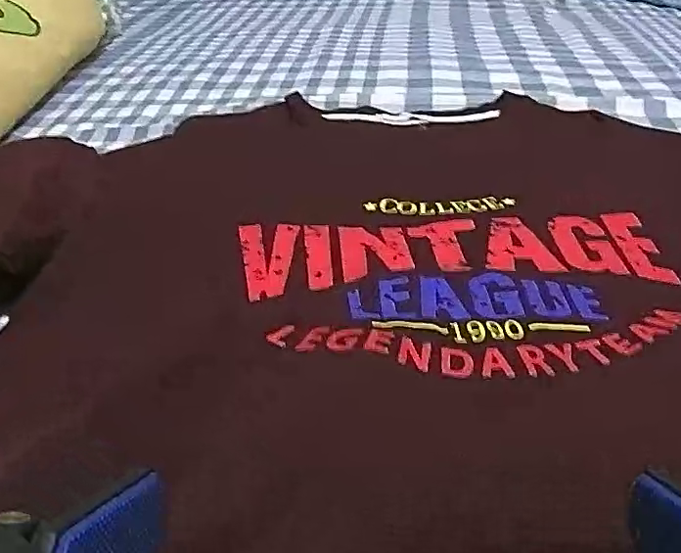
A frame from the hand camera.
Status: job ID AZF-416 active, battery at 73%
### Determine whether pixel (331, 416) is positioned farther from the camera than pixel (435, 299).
No.

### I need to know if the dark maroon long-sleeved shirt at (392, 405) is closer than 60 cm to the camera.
Yes.

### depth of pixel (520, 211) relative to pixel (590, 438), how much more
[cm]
Around 21.4 cm.

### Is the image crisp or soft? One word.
Soft

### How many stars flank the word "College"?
Two stars

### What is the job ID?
AZF-416

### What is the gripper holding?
The gripper isn't holding anything between its jaws.

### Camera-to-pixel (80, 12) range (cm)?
Around 90.6 cm.

